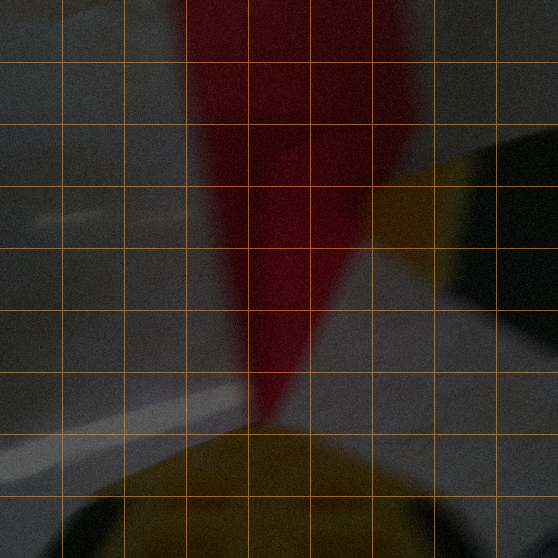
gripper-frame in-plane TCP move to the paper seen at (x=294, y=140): Right 9 millimeters / up 48 millimeters.
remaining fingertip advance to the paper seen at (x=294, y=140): 88 millimeters.
